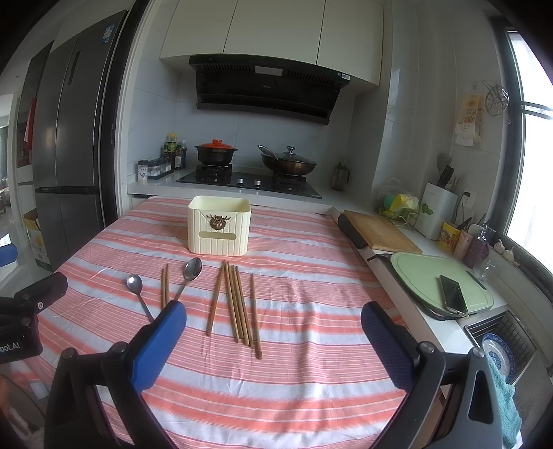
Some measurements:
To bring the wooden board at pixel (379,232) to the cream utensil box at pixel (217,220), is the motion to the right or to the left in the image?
Left

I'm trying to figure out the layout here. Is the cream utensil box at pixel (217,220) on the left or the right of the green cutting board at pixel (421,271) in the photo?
Left

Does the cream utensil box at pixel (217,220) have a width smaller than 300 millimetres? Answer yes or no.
Yes

